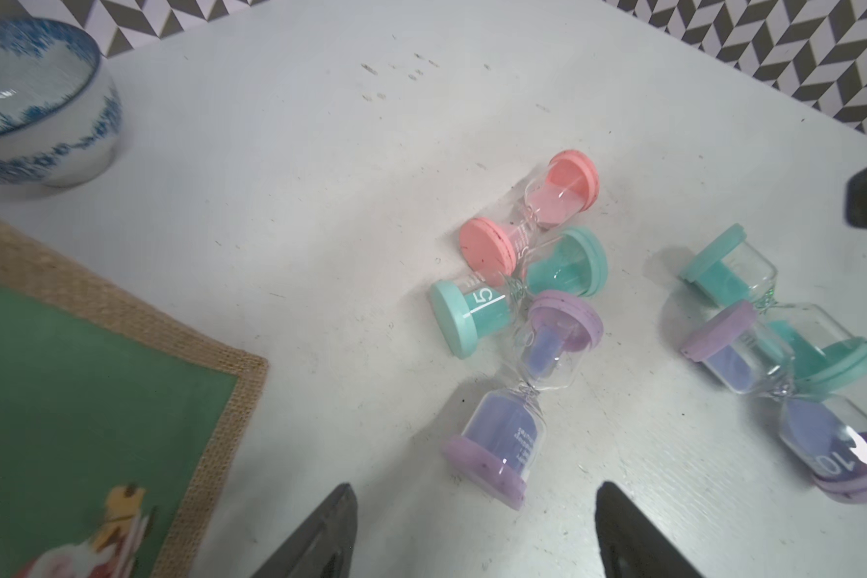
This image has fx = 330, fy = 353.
the lilac cap @ (732, 321) lateral offset relative to the gripper: right by 6 inches
fingertip centering move for the blue-and-white bowl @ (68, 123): left by 10 inches, up by 3 inches
the blue-and-white bowl along-axis offset from the jaw tips: 7 inches
gripper advance to level with the lilac cap @ (732, 321): 4 inches
